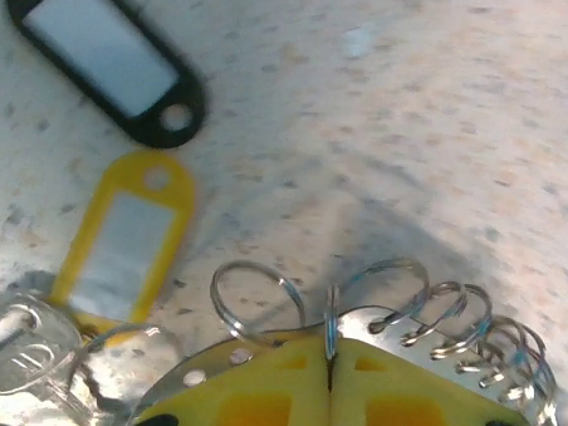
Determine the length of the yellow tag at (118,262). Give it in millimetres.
around 45 mm
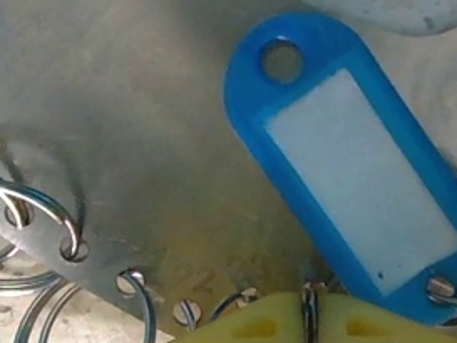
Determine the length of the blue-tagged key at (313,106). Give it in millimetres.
around 51 mm
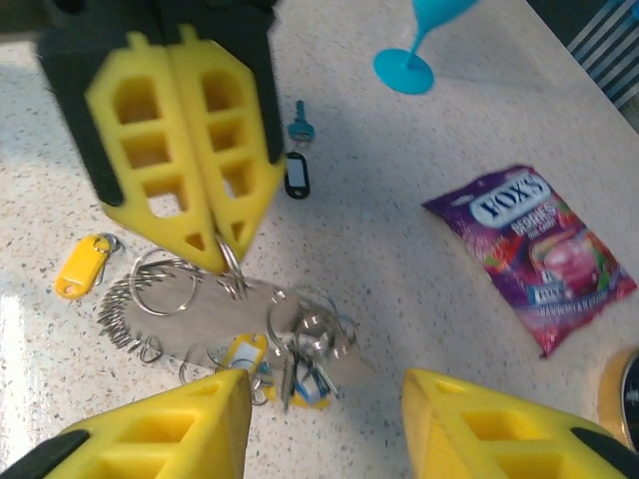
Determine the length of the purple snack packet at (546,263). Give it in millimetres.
around 161 mm
